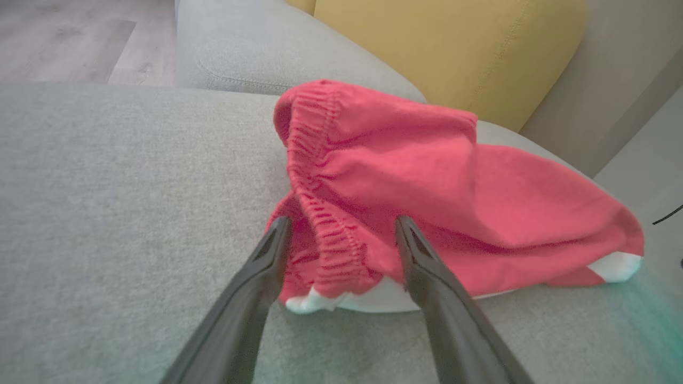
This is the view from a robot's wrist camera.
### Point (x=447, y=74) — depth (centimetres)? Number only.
66.8

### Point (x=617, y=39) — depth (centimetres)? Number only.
59.5

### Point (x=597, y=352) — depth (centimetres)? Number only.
15.5

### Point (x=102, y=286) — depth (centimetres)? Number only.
10.1

